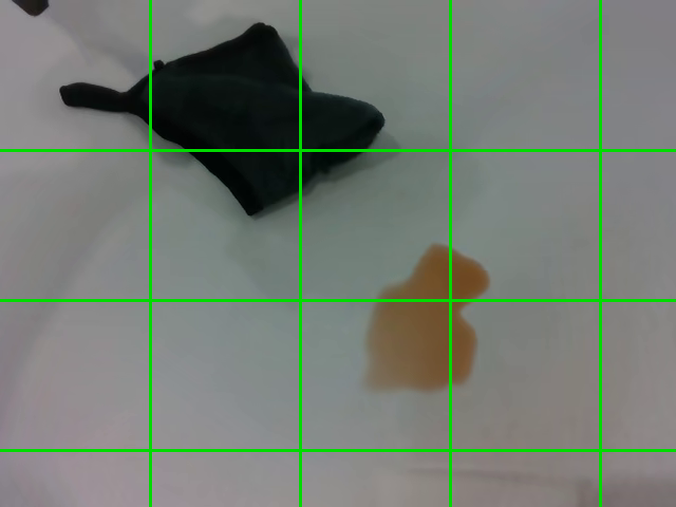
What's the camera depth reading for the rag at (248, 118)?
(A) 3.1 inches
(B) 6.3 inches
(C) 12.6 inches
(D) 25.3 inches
C
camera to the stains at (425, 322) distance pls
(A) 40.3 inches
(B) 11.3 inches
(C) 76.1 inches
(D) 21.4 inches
B
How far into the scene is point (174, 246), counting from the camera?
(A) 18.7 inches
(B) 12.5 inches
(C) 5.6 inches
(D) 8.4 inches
B
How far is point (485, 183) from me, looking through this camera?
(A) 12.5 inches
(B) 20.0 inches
A
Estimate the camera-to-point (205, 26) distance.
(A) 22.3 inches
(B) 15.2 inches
B
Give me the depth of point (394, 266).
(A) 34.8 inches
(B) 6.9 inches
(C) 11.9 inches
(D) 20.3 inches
C
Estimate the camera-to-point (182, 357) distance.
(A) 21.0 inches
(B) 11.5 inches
B
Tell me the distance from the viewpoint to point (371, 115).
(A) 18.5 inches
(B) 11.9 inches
B
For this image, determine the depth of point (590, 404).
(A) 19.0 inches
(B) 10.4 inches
B
